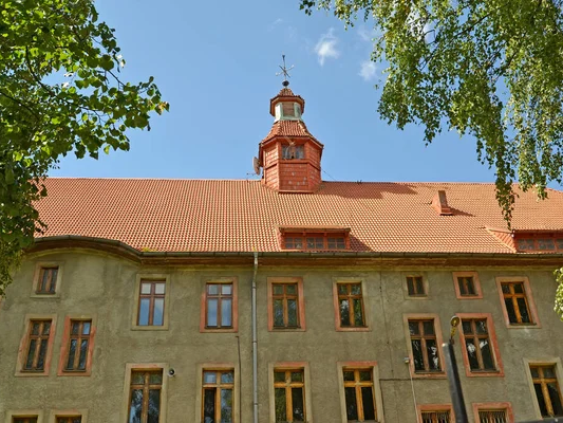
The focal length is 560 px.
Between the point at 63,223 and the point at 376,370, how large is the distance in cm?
1171

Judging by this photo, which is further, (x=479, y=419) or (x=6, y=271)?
(x=479, y=419)

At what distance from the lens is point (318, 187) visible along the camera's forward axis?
25.2 m

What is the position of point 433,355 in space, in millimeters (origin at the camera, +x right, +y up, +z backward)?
(4638, -4397, -16951)

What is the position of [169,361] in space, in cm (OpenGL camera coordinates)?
(-324, -433, -1608)

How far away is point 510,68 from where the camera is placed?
38.9 ft

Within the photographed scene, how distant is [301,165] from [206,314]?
1048cm

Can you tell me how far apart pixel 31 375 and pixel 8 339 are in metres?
1.32

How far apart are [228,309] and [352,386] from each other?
4.35 metres

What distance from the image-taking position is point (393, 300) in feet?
57.7

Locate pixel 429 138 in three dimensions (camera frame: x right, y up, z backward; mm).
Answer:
(3168, 1572, -11908)

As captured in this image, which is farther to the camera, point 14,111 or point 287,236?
point 287,236

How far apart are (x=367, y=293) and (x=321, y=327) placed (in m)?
1.92

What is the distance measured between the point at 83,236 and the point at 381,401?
1026cm

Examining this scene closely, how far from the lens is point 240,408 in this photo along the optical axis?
1548 cm

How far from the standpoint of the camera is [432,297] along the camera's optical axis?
58.3 ft

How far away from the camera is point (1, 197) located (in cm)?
881

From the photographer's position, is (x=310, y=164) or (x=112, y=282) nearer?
(x=112, y=282)

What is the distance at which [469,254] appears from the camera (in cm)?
1805

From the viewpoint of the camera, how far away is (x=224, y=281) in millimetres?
17604

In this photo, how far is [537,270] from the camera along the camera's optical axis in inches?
726

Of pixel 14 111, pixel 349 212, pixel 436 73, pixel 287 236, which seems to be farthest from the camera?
pixel 349 212

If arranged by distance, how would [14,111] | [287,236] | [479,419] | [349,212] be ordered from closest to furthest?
[14,111]
[479,419]
[287,236]
[349,212]
